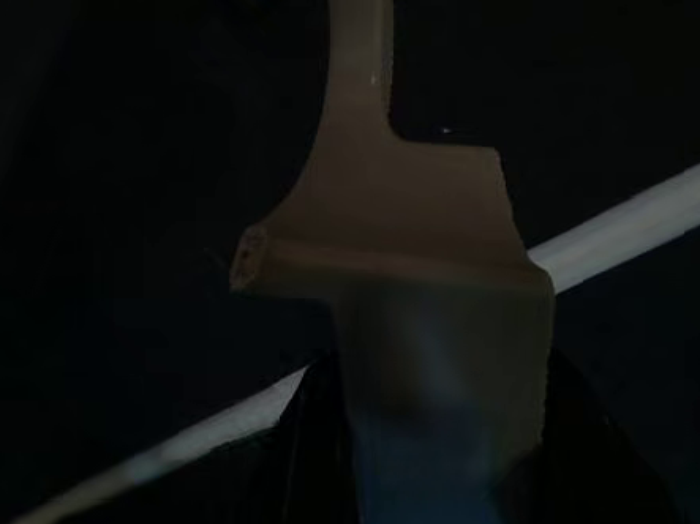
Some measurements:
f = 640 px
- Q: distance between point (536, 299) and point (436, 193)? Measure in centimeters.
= 1.9
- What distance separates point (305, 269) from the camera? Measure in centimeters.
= 7.2
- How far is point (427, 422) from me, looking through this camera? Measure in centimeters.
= 7.5
